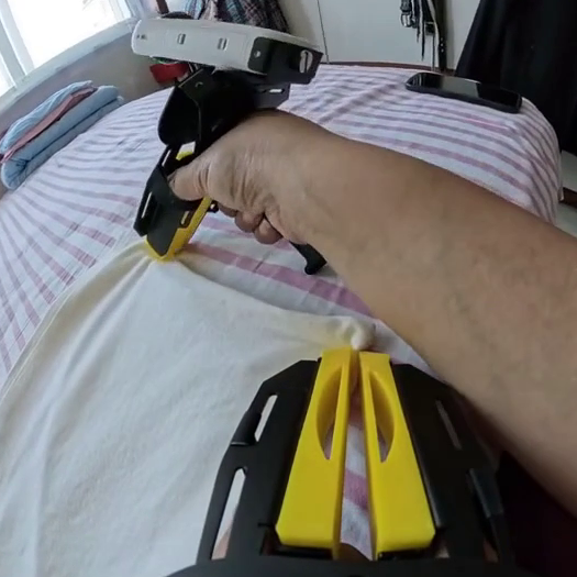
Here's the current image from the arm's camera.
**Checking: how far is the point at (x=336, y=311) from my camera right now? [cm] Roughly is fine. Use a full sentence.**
Measured from the camera, the point at (x=336, y=311) is 30 centimetres away.

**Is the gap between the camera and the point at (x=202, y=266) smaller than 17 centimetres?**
Nope.

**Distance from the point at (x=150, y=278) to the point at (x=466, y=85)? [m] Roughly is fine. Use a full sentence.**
The segment joining the point at (x=466, y=85) and the point at (x=150, y=278) has a length of 0.77 metres.

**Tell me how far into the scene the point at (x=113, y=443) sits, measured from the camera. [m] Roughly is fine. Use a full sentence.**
The camera is separated from the point at (x=113, y=443) by 0.27 metres.

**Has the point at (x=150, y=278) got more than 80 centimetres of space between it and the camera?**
Nope.

